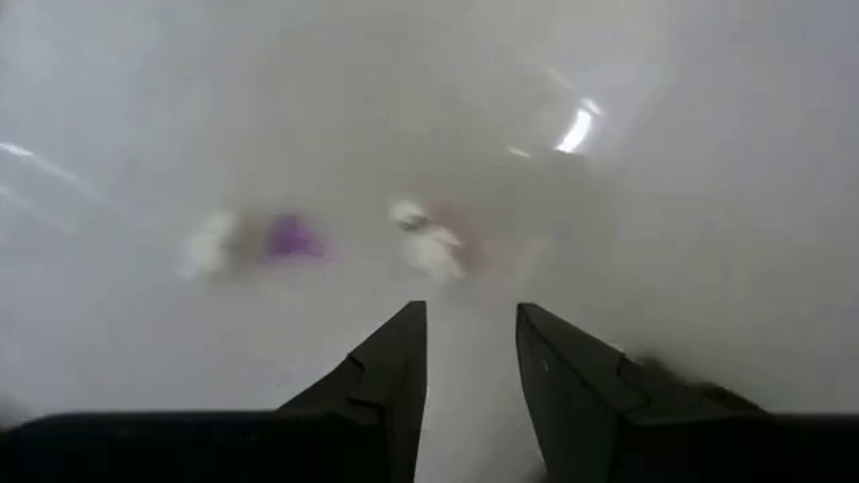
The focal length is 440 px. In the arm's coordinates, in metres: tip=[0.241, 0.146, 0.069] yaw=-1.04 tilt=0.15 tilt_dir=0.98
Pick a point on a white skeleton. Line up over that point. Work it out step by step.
White skeleton: at (434, 243)
Where the gripper would land: (470, 252)
Offset right in the image ≈ -0.015 m
Offset up in the image ≈ 0.006 m
Image right, in the arm's axes = (cos(yaw), sin(yaw)) = (cos(-1.04), sin(-1.04)) = (0.506, -0.862)
Image up, in the arm's axes = (-sin(yaw), cos(yaw)) = (0.862, 0.506)
Move = offset right · image right + offset up · image up = -0.015 · (0.506, -0.862) + 0.006 · (0.862, 0.506) = (-0.002, 0.016) m
Goal = tip + move = (0.241, 0.146) + (-0.002, 0.016) = (0.239, 0.162) m
Length of the move = √((-0.002)² + 0.016²) = 0.016 m
Already lined up (within 0.02 m)? 0.016 < 0.02, so yes
